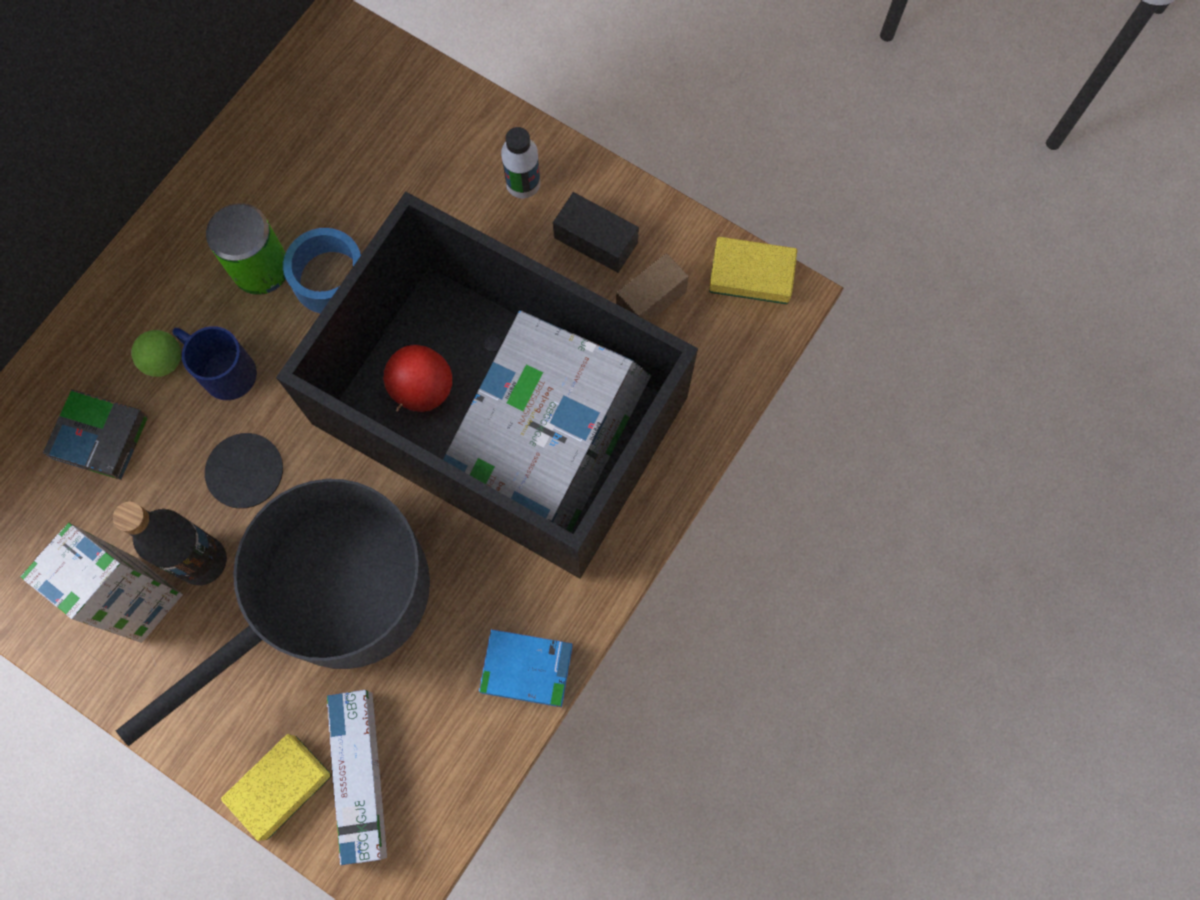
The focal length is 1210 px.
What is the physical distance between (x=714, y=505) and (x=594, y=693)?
380 mm

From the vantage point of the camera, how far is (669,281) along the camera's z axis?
1468 mm

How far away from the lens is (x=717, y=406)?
147.7 centimetres

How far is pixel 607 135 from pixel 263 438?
1088 mm

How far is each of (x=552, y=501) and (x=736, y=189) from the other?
1.119 meters

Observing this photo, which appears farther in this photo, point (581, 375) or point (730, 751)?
point (730, 751)

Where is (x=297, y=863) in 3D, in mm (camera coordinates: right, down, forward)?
(-334, 456, 1329)

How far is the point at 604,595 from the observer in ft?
4.633

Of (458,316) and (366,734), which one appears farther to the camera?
(458,316)

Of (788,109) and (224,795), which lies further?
(788,109)

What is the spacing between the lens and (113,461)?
1427mm

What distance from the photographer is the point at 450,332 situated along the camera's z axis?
1501 millimetres

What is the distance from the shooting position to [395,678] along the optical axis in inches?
54.55

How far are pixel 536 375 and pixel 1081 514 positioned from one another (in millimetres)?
1165

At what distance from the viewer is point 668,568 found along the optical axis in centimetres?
204.8

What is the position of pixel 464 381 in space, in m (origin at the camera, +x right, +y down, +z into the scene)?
(-0.167, -0.084, 1.483)

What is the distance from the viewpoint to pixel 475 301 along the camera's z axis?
4.963ft
